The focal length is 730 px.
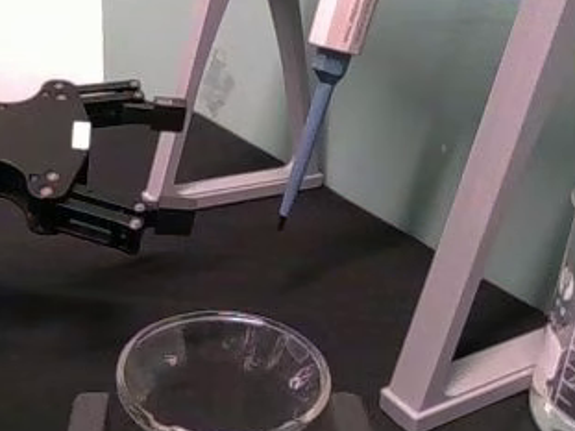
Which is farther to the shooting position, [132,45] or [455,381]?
[132,45]

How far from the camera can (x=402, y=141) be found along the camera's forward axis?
1.878 ft

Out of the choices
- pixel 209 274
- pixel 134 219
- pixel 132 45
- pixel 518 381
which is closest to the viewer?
pixel 134 219

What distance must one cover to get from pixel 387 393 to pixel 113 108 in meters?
0.201

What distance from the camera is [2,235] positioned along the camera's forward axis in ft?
1.671

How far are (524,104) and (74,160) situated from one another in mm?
198

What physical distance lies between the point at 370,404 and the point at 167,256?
7.36 inches

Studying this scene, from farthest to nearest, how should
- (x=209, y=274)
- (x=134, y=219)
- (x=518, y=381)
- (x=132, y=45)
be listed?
(x=132, y=45), (x=209, y=274), (x=518, y=381), (x=134, y=219)

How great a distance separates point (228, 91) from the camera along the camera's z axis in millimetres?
777

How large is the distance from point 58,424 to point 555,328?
0.778ft

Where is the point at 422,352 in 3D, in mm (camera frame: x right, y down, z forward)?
(63, 65, 361)

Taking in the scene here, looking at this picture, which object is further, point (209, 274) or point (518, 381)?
point (209, 274)

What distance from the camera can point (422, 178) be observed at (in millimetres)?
561

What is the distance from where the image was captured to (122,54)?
39.48 inches

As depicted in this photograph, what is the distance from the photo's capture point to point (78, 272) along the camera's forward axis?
470 millimetres

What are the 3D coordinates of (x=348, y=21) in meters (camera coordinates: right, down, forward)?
(0.031, -0.102, 0.385)

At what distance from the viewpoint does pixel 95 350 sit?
1.296ft

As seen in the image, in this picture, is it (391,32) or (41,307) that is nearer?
(41,307)

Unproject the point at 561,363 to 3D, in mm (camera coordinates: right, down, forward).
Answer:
(123, 67, 354)

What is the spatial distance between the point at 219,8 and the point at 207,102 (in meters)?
0.290

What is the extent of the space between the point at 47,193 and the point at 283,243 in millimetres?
257

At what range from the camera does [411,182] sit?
0.570 m

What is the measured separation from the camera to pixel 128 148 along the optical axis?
0.708 metres
